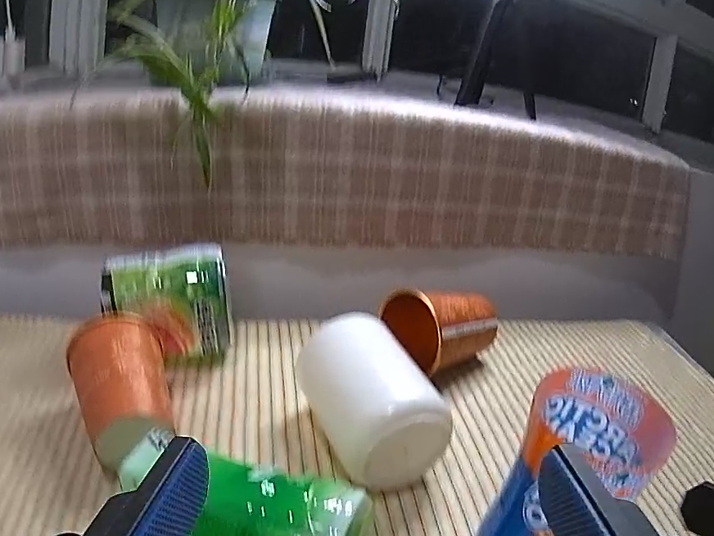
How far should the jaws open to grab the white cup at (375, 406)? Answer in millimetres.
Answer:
Approximately 69 mm.
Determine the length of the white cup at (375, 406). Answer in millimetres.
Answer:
Approximately 112 mm.
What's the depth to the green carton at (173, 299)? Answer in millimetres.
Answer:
Approximately 339 mm.
